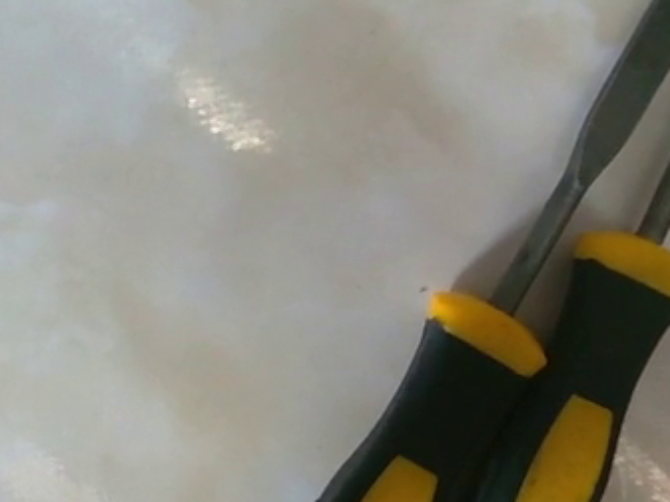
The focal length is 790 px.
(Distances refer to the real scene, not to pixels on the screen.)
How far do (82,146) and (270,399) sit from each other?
0.141ft

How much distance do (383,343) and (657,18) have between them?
0.195 feet

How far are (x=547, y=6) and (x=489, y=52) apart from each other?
1.0 cm

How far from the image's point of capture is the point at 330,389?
0.112 meters

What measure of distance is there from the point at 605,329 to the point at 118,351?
6.6 centimetres

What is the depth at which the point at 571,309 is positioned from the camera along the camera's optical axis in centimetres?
10.1

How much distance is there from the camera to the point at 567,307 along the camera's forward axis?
0.335 feet

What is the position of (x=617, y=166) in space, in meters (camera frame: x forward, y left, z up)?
(0.109, -0.040, 0.012)

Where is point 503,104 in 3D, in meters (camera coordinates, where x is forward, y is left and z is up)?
(0.109, -0.024, 0.021)

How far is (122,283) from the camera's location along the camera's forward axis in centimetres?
11.1

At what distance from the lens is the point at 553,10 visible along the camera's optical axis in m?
0.108

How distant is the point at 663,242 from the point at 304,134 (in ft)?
0.174

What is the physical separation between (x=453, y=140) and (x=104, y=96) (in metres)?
0.048

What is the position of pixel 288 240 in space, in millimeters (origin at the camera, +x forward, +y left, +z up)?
(110, 6, 1)

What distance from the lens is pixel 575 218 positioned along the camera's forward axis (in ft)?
0.358

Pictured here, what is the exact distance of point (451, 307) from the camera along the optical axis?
0.102 m

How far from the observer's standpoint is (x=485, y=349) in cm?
10.0

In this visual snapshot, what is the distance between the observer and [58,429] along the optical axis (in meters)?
0.113
